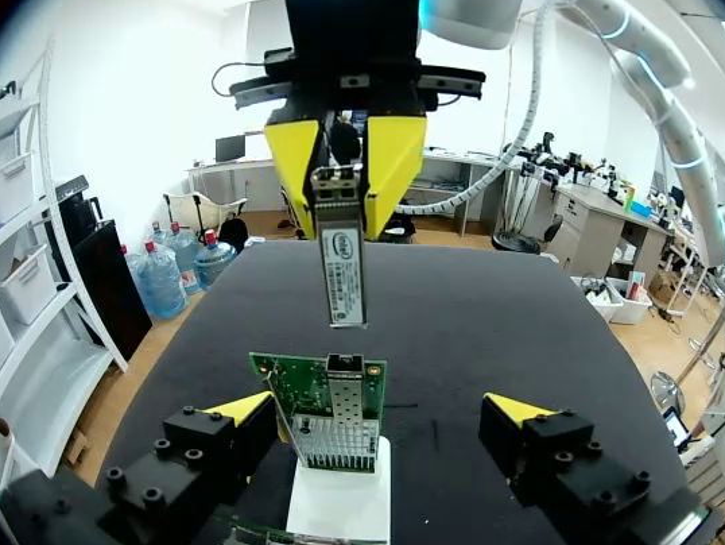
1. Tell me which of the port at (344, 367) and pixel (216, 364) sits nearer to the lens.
the port at (344, 367)
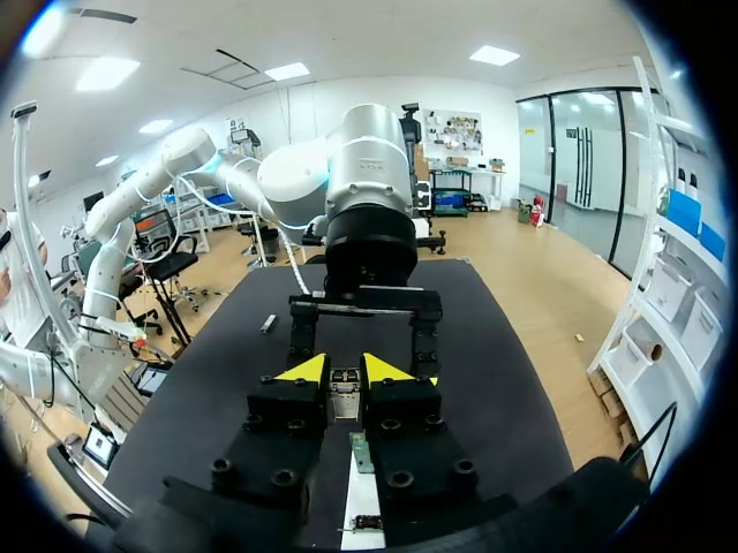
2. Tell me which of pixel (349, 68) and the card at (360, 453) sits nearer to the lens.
the card at (360, 453)
